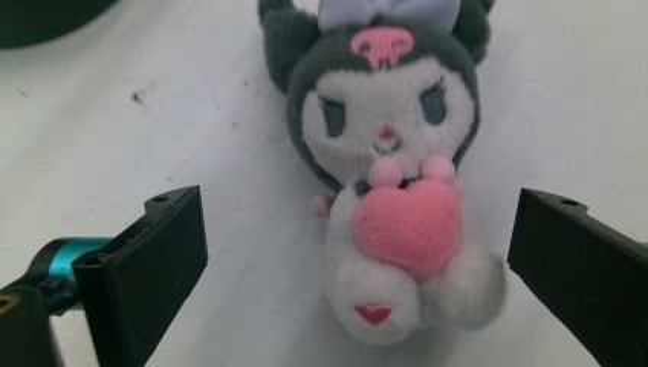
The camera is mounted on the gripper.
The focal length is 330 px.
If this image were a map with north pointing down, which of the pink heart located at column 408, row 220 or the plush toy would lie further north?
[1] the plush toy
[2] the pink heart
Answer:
[2]
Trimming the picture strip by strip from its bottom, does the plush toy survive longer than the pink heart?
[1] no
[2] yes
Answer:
[2]
